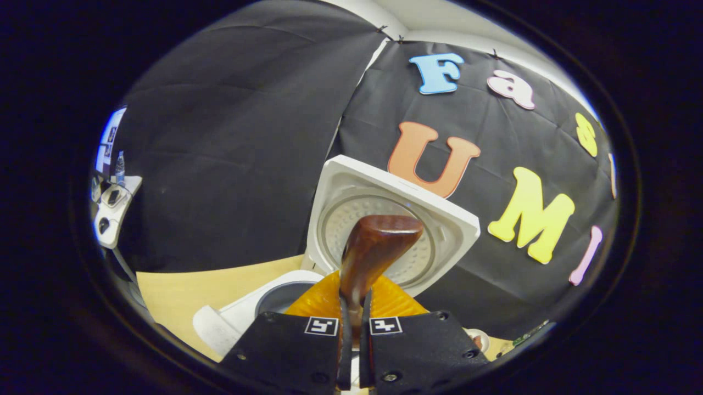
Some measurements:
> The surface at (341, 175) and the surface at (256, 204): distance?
0.671 m.
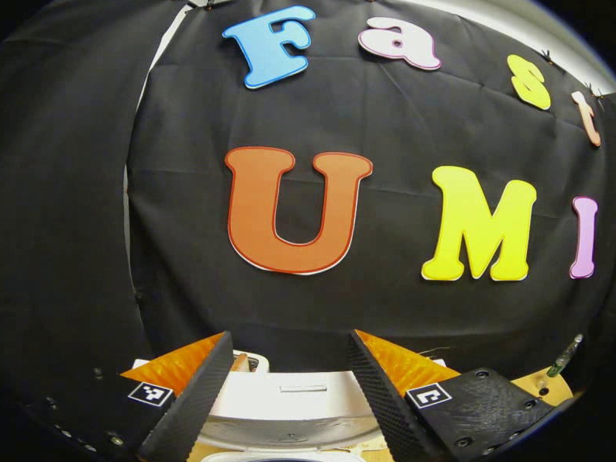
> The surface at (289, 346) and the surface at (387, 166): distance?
0.511 m.
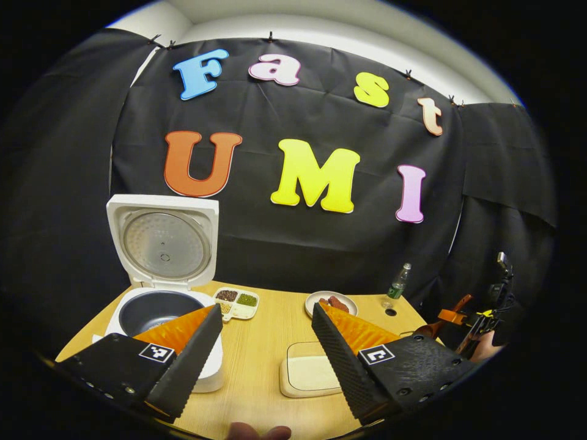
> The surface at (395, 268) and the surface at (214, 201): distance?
0.899 m.
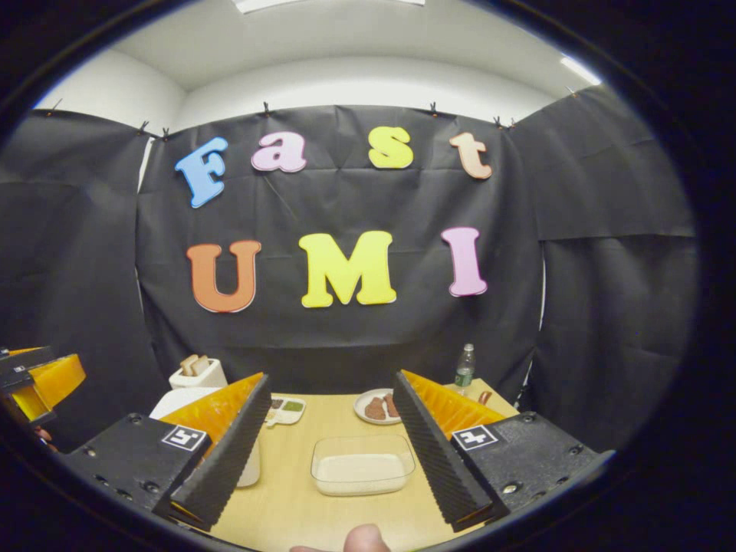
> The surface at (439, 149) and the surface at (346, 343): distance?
1.051 m.
